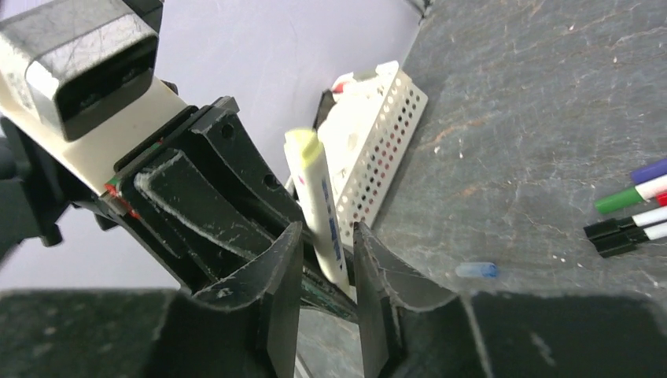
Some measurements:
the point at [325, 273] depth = 165 mm.
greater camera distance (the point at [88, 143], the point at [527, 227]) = The point at [527, 227].
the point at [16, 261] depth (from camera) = 502 mm.
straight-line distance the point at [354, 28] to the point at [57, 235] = 631 mm.
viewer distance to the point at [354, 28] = 683 mm.
